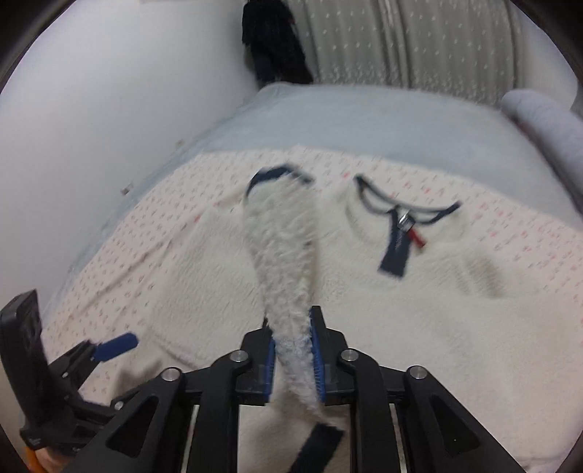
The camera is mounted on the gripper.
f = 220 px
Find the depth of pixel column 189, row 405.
The distance between the lens and pixel column 189, row 405 is 6.3 cm.

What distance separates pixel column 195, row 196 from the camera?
Pixel column 195, row 196 is at a depth of 41.7 cm.

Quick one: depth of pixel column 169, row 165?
The distance from the camera to pixel column 169, row 165 is 64.4 cm.

